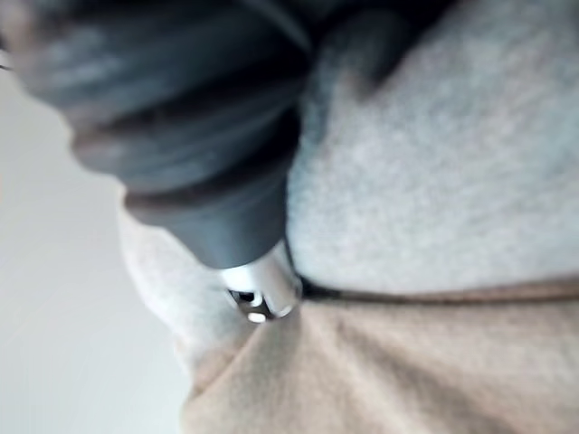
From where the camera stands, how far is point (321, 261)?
8.2 cm

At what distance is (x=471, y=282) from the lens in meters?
0.065

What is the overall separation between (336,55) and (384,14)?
0.49 inches

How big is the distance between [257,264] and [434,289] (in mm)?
49

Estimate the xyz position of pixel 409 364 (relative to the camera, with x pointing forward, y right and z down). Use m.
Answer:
(0.075, 0.035, 0.039)

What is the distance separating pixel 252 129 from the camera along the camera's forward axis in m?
0.058

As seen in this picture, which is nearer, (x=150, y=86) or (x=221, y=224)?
(x=150, y=86)

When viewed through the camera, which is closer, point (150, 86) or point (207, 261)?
point (150, 86)

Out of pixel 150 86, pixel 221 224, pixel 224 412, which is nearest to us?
pixel 150 86

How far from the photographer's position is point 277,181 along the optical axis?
0.068m

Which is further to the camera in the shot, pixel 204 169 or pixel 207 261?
pixel 207 261

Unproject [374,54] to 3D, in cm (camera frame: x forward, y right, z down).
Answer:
(6.2, 2.1, -3.9)

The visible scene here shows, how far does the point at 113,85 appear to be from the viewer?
0.151ft

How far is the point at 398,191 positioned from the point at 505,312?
0.125ft

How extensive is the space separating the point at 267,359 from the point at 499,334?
0.067 m

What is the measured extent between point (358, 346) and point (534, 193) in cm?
5.8

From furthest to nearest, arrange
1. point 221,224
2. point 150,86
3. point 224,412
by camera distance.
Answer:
point 224,412
point 221,224
point 150,86

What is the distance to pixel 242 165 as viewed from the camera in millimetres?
61

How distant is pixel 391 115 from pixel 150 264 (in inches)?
3.63

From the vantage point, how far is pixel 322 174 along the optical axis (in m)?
0.069

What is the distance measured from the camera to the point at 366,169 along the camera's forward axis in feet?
0.209

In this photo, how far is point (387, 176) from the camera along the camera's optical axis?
6.2 centimetres

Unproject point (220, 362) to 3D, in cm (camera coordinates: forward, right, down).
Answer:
(11.0, -2.5, 5.5)
